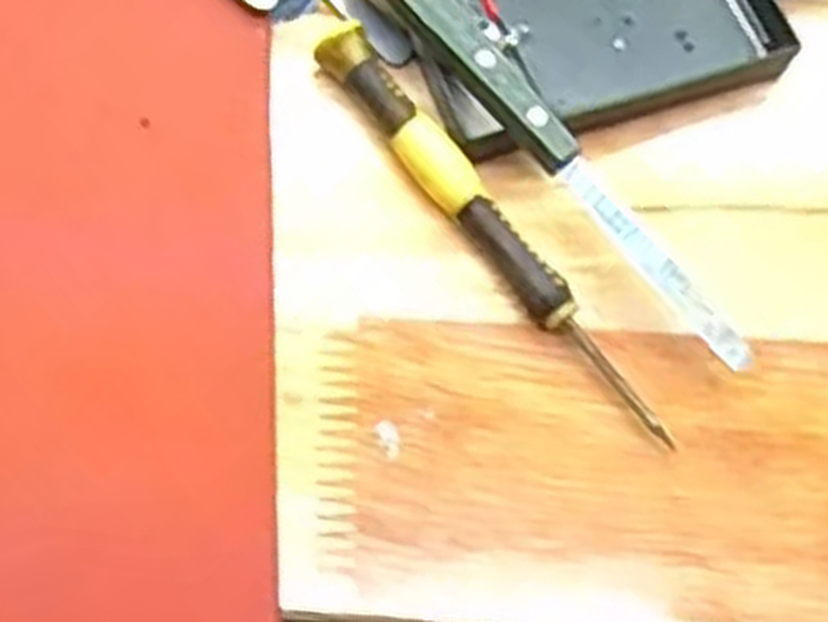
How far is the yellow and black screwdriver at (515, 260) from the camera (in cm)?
32.1
